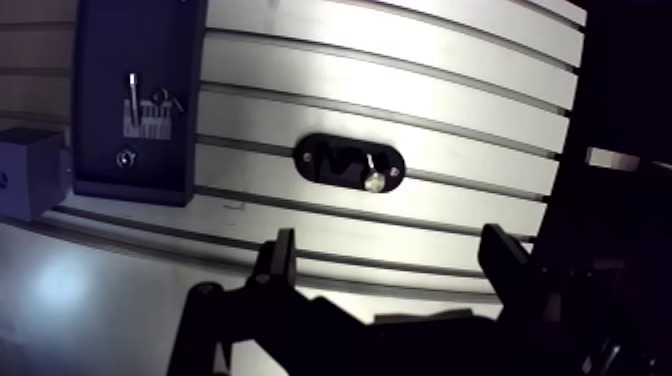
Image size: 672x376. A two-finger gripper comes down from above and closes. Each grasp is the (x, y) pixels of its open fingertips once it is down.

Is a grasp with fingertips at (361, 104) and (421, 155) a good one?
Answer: No

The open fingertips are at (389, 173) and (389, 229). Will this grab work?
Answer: No

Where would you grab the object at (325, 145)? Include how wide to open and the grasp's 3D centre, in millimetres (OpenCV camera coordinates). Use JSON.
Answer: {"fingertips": [[348, 196], [364, 136]], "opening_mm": 56, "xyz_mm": [30, -22, 337]}

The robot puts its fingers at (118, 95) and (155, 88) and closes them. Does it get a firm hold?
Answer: Yes

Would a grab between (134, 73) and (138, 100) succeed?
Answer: No

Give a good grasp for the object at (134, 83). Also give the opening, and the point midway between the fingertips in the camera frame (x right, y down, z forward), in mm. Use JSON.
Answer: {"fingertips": [[115, 95], [157, 97]], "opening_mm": 46, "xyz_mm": [-172, -89, 319]}

